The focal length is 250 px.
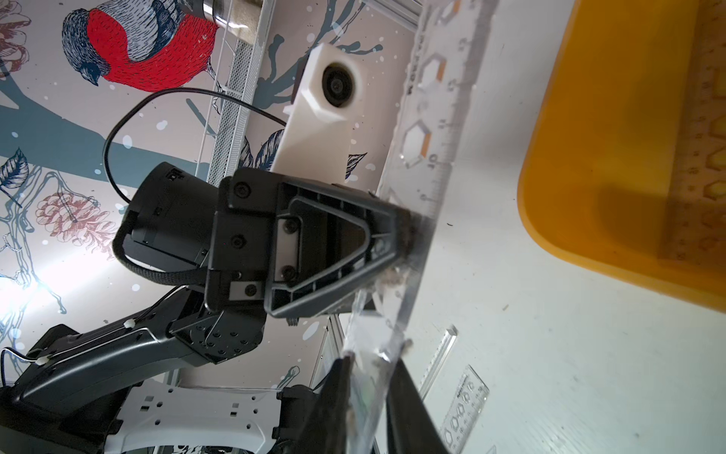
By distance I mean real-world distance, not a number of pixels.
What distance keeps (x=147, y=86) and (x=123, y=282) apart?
1.304 ft

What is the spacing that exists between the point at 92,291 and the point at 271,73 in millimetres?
596

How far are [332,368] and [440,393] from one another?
0.26m

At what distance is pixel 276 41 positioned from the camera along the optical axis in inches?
20.73

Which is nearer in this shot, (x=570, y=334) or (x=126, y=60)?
(x=570, y=334)

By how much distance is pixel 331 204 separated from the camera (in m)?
0.10

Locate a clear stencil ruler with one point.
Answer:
(432, 137)

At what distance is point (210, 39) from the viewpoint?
0.50m

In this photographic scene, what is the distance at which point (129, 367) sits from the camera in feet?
0.82

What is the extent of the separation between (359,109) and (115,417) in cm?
41.7

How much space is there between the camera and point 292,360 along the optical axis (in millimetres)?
707

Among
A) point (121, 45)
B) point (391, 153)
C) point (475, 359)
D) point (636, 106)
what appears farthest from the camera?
point (121, 45)

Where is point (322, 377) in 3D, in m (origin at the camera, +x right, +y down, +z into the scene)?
(-0.102, 0.357, 0.643)

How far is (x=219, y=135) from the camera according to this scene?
522 millimetres

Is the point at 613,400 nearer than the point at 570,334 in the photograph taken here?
Yes

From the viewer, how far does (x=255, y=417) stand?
0.36m

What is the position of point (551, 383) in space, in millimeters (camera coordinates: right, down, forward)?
(142, 111, 191)

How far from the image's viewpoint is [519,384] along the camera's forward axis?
0.21m
